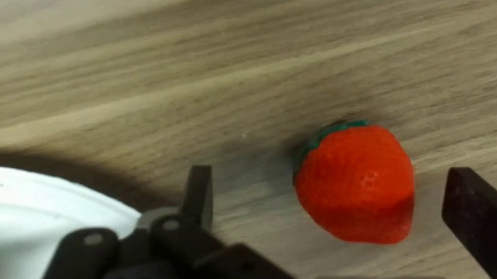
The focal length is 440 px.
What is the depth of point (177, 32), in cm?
16.9
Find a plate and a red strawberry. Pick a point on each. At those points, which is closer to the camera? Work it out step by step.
Plate: pixel (26, 225), depth ~ 19.2 cm
Red strawberry: pixel (355, 185), depth ~ 15.2 cm
Compare the depths: 15.2 < 19.2
Closer: red strawberry
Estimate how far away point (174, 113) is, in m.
0.181
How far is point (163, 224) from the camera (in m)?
0.113
